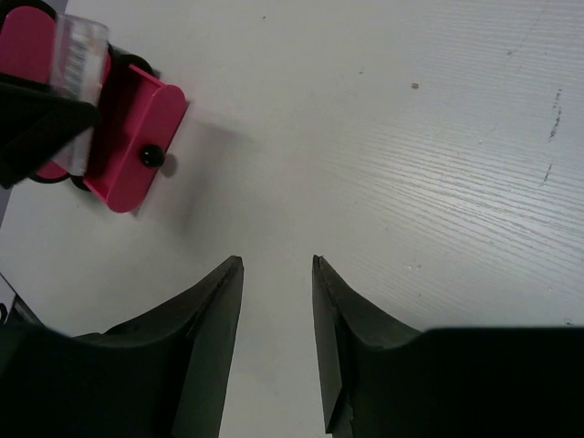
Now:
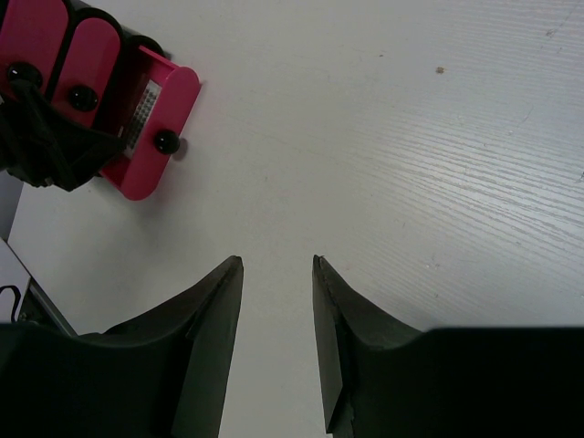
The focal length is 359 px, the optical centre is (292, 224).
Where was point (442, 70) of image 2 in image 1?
[417, 86]
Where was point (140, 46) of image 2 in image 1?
[129, 65]
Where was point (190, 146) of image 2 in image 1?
[178, 162]
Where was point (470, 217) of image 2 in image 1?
[447, 220]
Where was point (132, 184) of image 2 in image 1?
[118, 197]
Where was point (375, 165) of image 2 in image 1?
[358, 174]
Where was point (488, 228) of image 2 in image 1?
[464, 230]
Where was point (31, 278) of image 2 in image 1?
[16, 296]
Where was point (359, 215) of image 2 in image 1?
[343, 222]
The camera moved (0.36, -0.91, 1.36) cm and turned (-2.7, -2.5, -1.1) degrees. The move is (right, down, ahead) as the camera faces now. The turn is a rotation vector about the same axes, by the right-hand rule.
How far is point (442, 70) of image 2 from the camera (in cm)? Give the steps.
In image 1: (417, 86)
Lens distortion: small
Corrected for the turn = (417, 86) rotated by (2.7, 2.5, 1.1) degrees = (440, 66)
Shift in y = 66 − 70 = -4 px, too small to triangulate
Estimated depth ≈ 28.7 cm
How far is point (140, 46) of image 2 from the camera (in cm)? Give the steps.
In image 1: (129, 65)
Lens distortion: small
Corrected for the turn = (129, 65) rotated by (2.7, 2.5, 1.1) degrees = (147, 45)
Shift in x = 147 − 140 = 7 px, too small to triangulate
Estimated depth ≈ 44.1 cm
